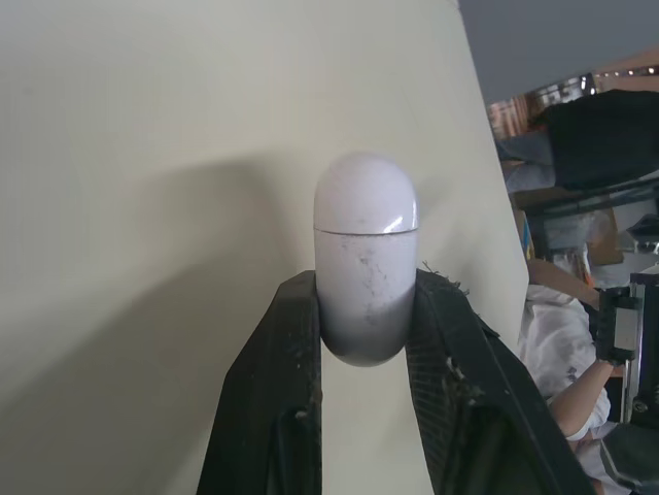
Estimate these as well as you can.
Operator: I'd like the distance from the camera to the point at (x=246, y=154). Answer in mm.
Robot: Its depth is about 114mm.
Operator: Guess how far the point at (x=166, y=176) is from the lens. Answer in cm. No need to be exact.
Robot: 9cm from the camera.
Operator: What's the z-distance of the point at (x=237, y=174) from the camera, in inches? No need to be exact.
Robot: Looks like 4in.
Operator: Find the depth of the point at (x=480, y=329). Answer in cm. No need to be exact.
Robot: 7cm.
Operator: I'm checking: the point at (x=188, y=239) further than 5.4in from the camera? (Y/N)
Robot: N
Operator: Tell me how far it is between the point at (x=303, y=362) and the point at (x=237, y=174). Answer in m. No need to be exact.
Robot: Approximately 0.06m.
